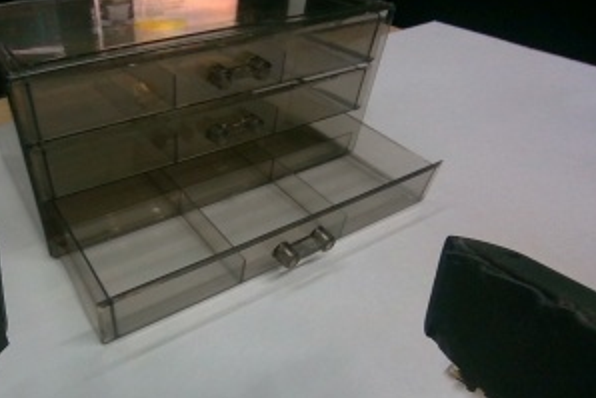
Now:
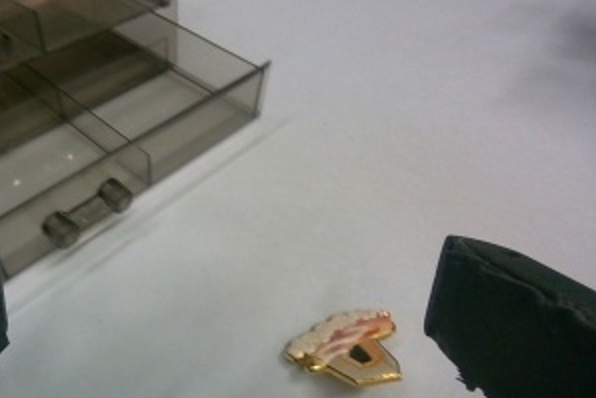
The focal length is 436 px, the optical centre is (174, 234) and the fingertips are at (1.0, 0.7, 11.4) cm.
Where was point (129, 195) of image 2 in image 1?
[333, 240]
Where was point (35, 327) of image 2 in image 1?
[260, 317]
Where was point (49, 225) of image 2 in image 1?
[278, 250]
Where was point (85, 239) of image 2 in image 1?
[292, 266]
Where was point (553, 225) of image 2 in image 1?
out of view
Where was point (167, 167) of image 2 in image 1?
[353, 226]
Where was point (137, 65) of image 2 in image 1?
[322, 149]
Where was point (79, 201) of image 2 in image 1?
[299, 237]
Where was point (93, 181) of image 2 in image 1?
[310, 226]
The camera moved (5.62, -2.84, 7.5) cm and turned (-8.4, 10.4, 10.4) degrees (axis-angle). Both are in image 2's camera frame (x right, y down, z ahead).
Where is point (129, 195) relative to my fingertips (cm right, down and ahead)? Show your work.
In image 1: (333, 240)
Lens distortion: small
With the camera's turn undone = (333, 240) rotated by (8.4, -10.4, -10.4) degrees = (243, 156)
Disparity in x = 243 - 129 = 114 px
Pixels from centre = 243 - 174 = 69 px
Depth = (focal length * move right - pixels from centre * move ahead) / disparity = (436 * 5.62 - 69 * 7.5) / 114 = (2450.32 - 517.5) / 114 = 1932.82 / 114 = 17.0 cm
Right of the camera = (x - centre x) * depth / focal length = (129 - 174) * 17.0 / 436 = -1.8 cm
Down from the camera = (y - centre y) * depth / focal length = (195 - 234) * 17.0 / 436 = -1.5 cm
From the fingertips = (right, down, depth) - fingertips = (-1.8, -1.5, 17.0) - (1.0, 0.7, 11.4) = (-2.8, -2.2, 5.6) cm
If I closed now, would that point be between the fingertips? no
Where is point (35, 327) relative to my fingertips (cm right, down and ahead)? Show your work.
In image 1: (260, 317)
Lens distortion: small
With the camera's turn undone = (260, 317) rotated by (8.4, -10.4, -10.4) degrees = (187, 242)
Disparity in x = 187 - 35 = 152 px
Pixels from centre = 187 - 174 = 13 px
Depth = (focal length * move right - pixels from centre * move ahead) / disparity = (436 * 5.62 - 13 * 7.5) / 152 = (2450.32 - 97.5) / 152 = 2352.82 / 152 = 15.5 cm
Right of the camera = (x - centre x) * depth / focal length = (35 - 174) * 15.5 / 436 = -4.9 cm
Down from the camera = (y - centre y) * depth / focal length = (327 - 234) * 15.5 / 436 = 3.3 cm
From the fingertips = (right, down, depth) - fingertips = (-4.9, 3.3, 15.5) - (1.0, 0.7, 11.4) = (-5.9, 2.6, 4.1) cm
If I closed now, would that point be between the fingertips? no
